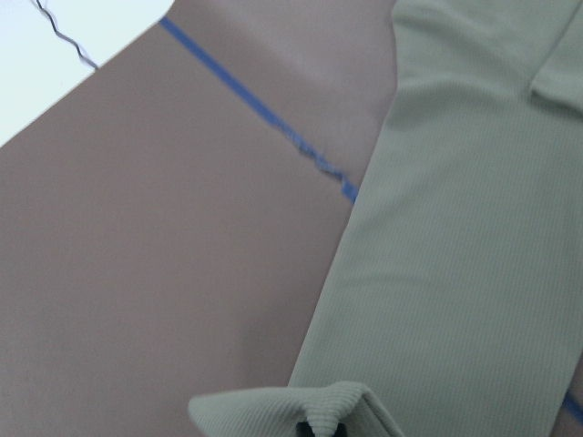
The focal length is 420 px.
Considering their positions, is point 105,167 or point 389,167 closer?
point 389,167

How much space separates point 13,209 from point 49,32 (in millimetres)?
406

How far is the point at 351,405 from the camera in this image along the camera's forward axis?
154mm

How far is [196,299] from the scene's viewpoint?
1.062ft

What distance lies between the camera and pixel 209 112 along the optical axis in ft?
1.29

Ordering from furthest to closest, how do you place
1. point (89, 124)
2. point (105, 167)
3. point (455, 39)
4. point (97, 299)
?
1. point (89, 124)
2. point (105, 167)
3. point (455, 39)
4. point (97, 299)

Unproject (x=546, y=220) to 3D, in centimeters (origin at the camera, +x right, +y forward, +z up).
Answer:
(17.6, 29.2, 0.0)

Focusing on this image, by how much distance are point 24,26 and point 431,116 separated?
2.233ft

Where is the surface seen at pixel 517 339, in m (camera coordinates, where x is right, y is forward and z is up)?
(0.143, 0.268, -0.075)

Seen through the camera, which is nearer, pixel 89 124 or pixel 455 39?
pixel 455 39

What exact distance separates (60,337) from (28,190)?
6.04 inches

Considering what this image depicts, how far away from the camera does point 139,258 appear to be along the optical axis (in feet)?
1.14

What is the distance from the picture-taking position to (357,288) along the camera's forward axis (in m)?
0.30

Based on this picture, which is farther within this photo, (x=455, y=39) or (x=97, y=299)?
(x=455, y=39)

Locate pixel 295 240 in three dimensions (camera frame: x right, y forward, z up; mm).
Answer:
(3, 325, -15)

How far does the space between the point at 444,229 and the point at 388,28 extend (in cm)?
20.1

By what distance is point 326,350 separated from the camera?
0.29 meters

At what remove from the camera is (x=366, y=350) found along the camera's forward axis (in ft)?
0.93

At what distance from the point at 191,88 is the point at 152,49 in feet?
0.26

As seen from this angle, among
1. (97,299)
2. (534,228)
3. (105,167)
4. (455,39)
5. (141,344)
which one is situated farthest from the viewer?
(105,167)

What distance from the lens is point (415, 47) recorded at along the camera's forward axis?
0.37m

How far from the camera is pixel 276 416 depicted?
0.16 meters

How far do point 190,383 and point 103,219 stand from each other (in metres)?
0.17
